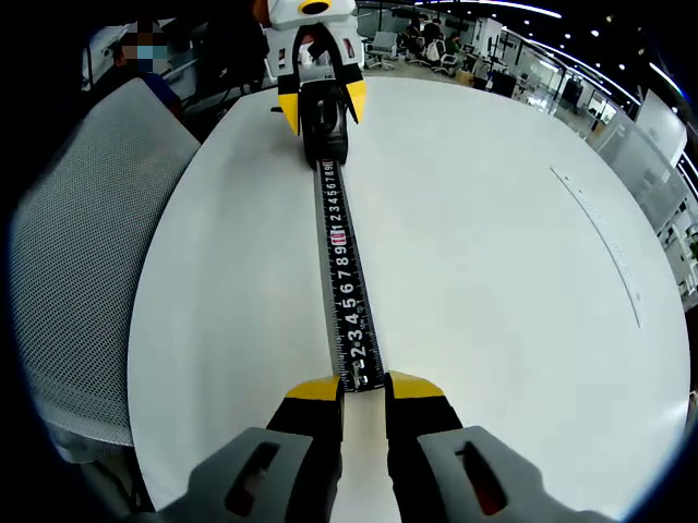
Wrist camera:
What's the spatial distance between the spot at pixel x=208, y=393 and the blade at x=345, y=272? Use m. Answer in a sentence.
It's about 0.127 metres.
I'd like to know which is nearer the camera: the spot at pixel x=501, y=185 or the spot at pixel x=204, y=366. Answer in a sentence.
It looks like the spot at pixel x=204, y=366 is nearer.
Between the spot at pixel x=416, y=194 and the spot at pixel x=492, y=257, how far is it? Use m. Answer in a sentence.
The distance is about 0.091 metres.
Any idea how far the spot at pixel x=204, y=366 is from the spot at pixel x=212, y=341? Use m. Tell me briefly.
About 0.020 metres, straight-line.
Could you estimate how far the blade at x=345, y=272 is from the camera? Use m. Tell me briefly.
0.144 metres from the camera.
Which has the larger distance to the camera, the spot at pixel x=492, y=257 or the spot at pixel x=374, y=351? Answer in a sentence.
The spot at pixel x=492, y=257 is the farther one.
Tell me the distance from the viewpoint to the spot at pixel x=416, y=194. Use m. Answer in a sentence.
That's 0.206 metres.
What's the camera's distance to the spot at pixel x=212, y=341? Use m. Tell me briefly.
0.134 metres or so.
